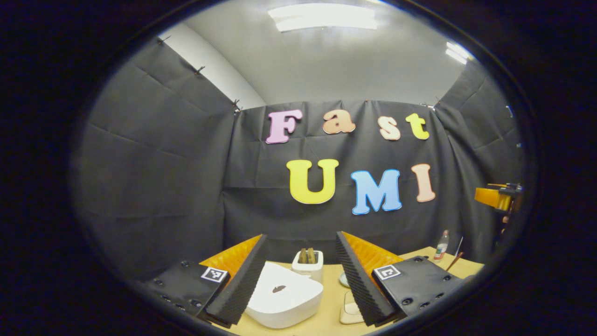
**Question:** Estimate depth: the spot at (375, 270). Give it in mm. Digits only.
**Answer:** 64

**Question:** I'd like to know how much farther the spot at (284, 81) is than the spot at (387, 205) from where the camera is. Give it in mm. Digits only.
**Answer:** 1800

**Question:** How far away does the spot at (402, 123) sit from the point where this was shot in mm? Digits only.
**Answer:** 1011

